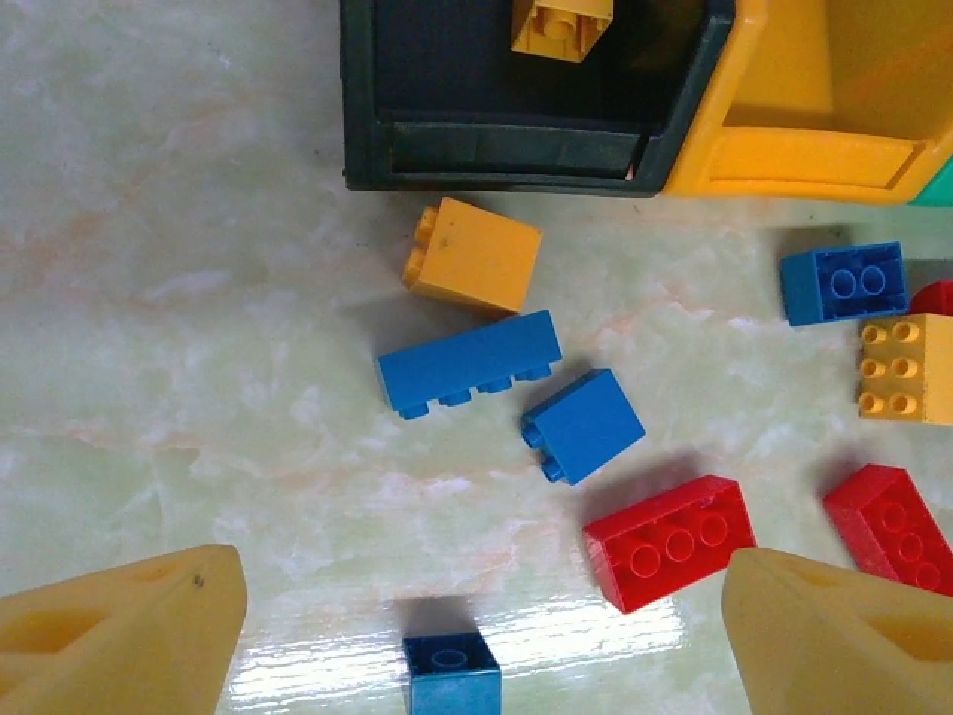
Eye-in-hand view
1. If the robot clears objects from right to left in the image, which does it pick first, the small blue lego at (858,282) or the square yellow brick at (474,253)?
The small blue lego.
2. Would the small blue lego at (858,282) have to move rightward in the image to sit directly above or below the square yellow brick at (474,253)?
No.
3. Sorting by position in the frame with the highest in the image listed first, which of the square yellow brick at (474,253) or the blue brick at (587,423) comes first?
The square yellow brick.
